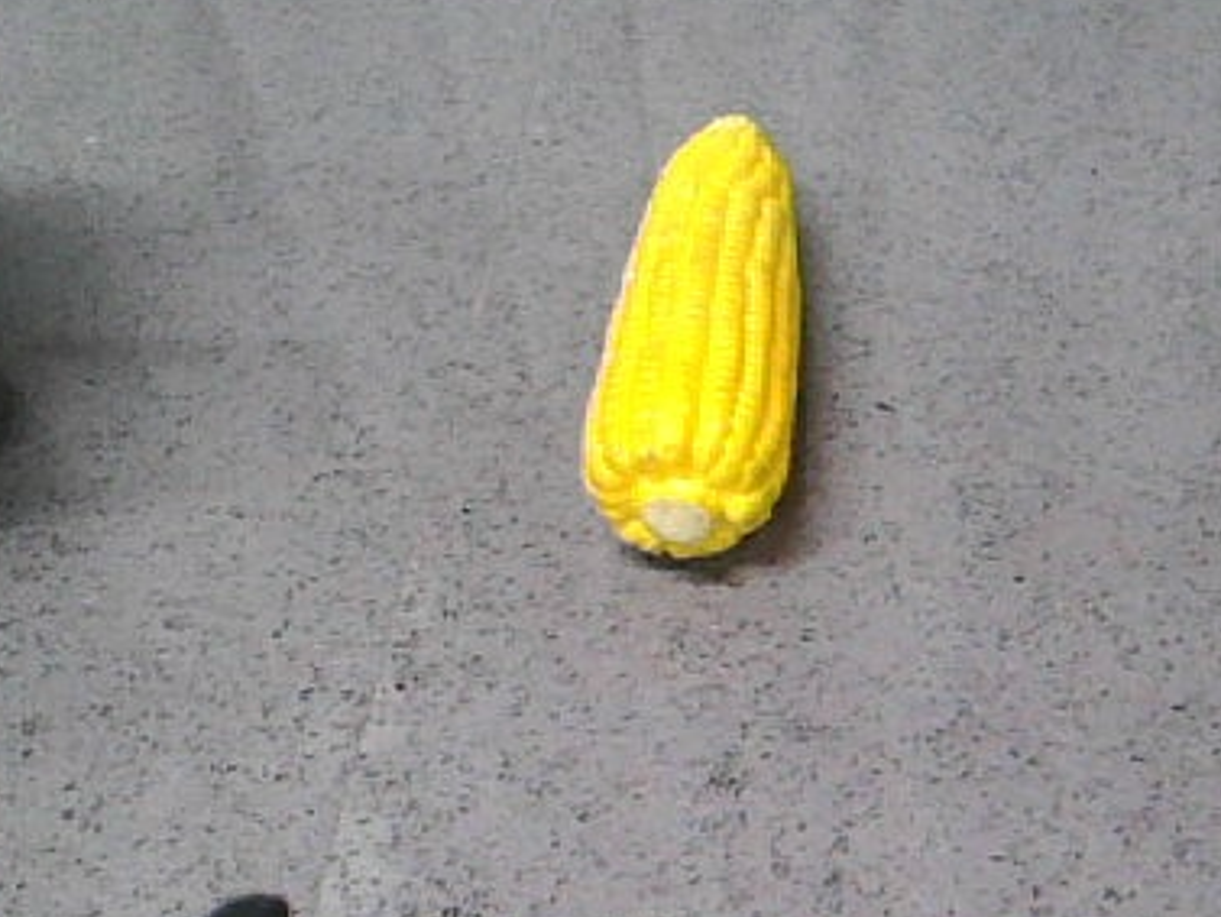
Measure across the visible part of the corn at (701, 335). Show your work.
Actual size ≈ 4.9 cm
Edge pixels: (611, 328), (798, 344)
Size in pixels = √((798 - 611)² + (344 - 328)²) = 188 px
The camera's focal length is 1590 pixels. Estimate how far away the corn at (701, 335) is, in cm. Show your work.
Depth = focal length × actual size / size in pixels = 1590 × 4.9 / 188 = 41.4 cm
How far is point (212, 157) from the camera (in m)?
0.561
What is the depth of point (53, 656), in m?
0.393
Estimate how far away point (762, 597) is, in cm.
39.4
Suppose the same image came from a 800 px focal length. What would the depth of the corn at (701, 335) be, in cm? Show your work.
Depth = focal length × actual size / size in pixels = 800 × 4.9 / 188 = 20.9 cm
